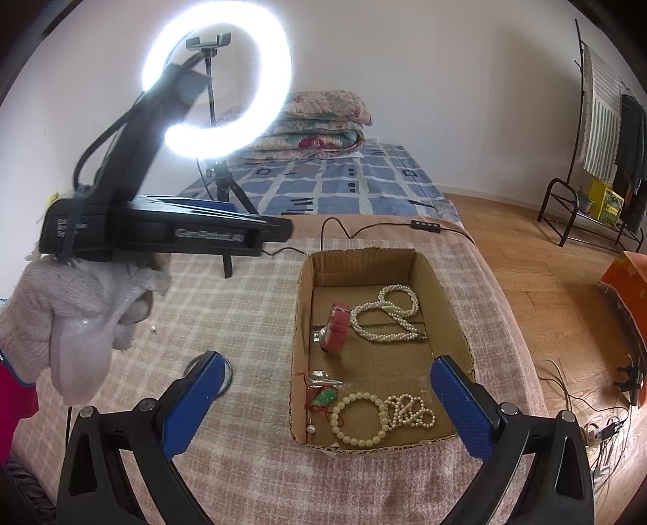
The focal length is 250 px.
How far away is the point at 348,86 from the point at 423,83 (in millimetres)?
462

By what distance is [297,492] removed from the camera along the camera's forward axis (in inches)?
6.91

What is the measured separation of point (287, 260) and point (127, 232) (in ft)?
1.187

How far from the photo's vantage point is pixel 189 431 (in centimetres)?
6.7

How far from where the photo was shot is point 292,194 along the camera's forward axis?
0.727m

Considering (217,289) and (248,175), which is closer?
(217,289)

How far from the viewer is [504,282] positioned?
0.850 meters

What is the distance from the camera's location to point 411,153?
1.394 metres

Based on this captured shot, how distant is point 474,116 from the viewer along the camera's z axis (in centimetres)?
112.5

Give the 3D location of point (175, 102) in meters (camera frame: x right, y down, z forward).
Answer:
(-0.076, -0.091, 0.084)

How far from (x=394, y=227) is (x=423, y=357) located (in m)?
0.316

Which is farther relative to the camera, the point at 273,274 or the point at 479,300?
the point at 273,274

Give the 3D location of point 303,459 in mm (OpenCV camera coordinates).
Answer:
(-22, 180, 203)

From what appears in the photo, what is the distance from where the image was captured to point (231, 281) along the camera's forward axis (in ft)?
1.339

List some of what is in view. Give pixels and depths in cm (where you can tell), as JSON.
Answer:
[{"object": "bead bracelet", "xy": [358, 420]}, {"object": "pearl necklace", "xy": [385, 317]}, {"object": "cardboard box", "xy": [301, 303], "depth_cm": 29.5}]

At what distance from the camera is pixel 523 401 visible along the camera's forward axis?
0.679 ft

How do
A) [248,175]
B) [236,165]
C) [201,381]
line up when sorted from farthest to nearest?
1. [236,165]
2. [248,175]
3. [201,381]

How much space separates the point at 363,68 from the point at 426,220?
4.013 ft
